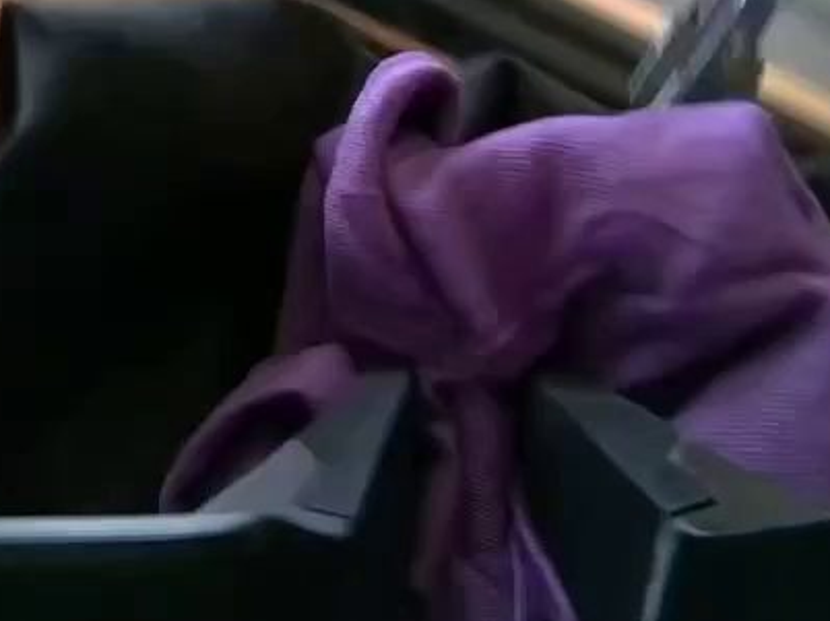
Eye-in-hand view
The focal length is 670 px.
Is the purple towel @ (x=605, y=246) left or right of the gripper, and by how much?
right: 0.017 metres
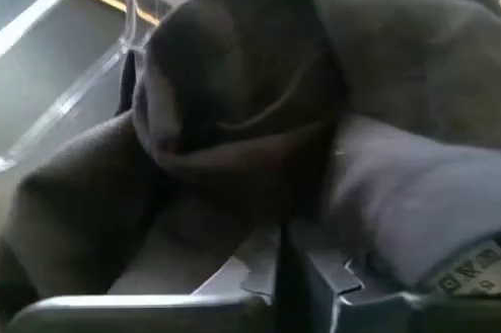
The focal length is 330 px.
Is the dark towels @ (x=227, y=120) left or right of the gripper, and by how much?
left: 0.019 metres
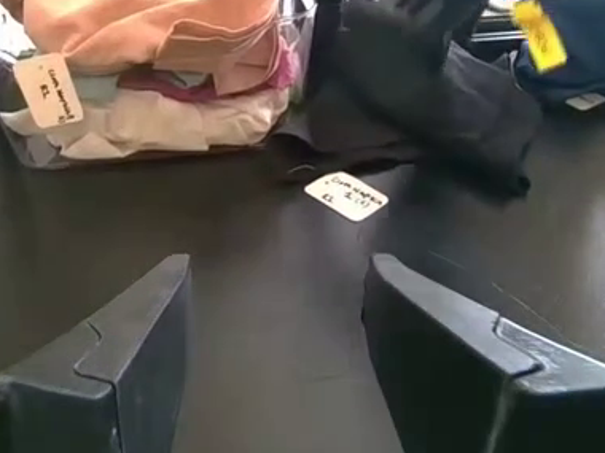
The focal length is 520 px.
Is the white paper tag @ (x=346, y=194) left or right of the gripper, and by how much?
right: 0.068 metres
